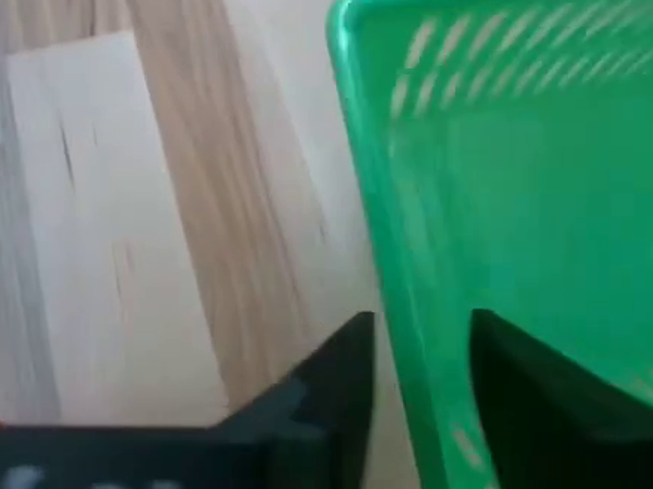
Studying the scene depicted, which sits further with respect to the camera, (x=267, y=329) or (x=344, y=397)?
(x=267, y=329)

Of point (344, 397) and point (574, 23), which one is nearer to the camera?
point (344, 397)

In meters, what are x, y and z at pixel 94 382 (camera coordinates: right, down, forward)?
(-0.067, 0.040, 0.145)

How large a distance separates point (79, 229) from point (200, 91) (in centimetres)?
6.5

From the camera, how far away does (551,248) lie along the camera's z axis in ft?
0.496

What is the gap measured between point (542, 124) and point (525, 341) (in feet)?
0.333

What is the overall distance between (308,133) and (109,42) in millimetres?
86

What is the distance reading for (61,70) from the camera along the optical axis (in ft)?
0.612

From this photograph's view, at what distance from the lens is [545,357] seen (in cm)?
7.6

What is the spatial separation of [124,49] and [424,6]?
0.408 ft

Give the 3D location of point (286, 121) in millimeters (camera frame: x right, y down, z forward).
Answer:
(-14, -45, 178)

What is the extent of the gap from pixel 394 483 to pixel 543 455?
7.9 cm

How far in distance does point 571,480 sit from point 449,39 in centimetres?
11.7

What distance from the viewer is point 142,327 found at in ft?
0.493

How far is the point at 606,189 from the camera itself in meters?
0.155

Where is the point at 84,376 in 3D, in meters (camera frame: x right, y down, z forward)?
(-0.070, 0.039, 0.145)

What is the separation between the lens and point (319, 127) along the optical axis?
17.7 cm

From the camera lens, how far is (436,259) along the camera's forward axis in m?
0.150

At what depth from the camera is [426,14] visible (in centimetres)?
12.3

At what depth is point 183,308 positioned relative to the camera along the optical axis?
0.500 feet
